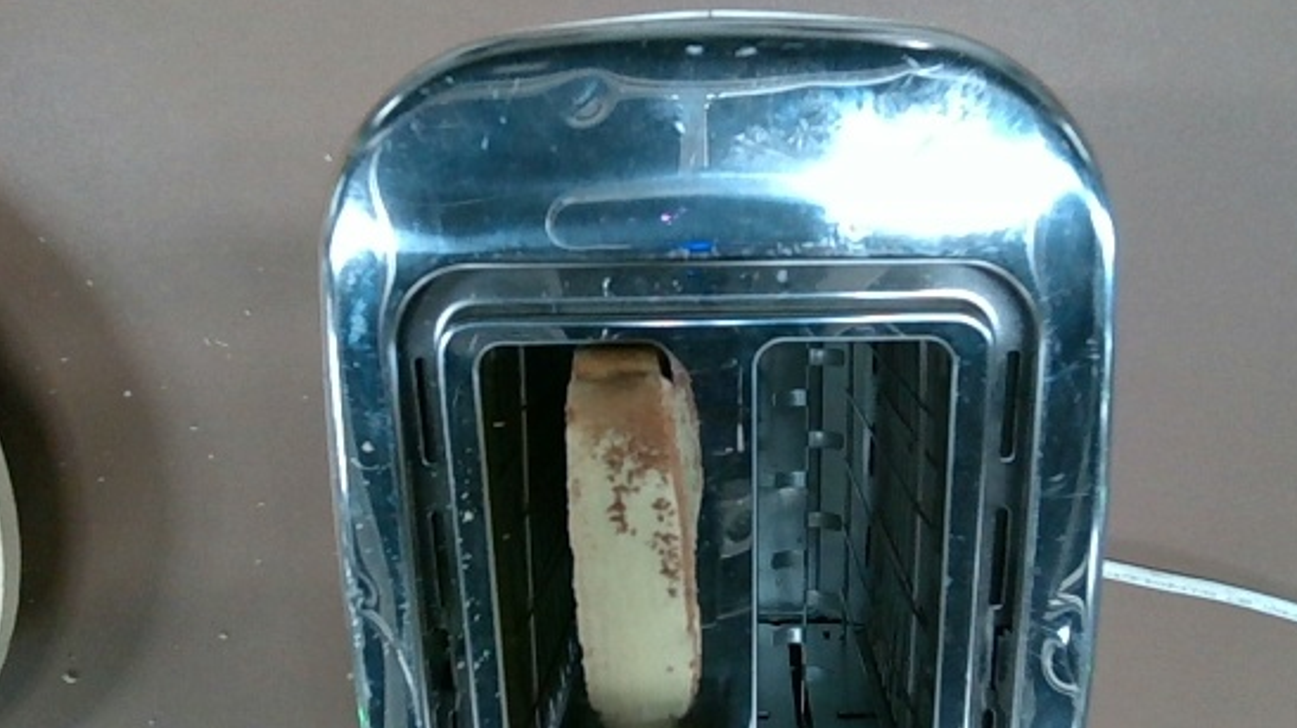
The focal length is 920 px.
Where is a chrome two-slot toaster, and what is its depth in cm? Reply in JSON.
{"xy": [847, 216], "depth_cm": 16.1}
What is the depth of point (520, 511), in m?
0.19
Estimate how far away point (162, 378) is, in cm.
36.1
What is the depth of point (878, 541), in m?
0.29
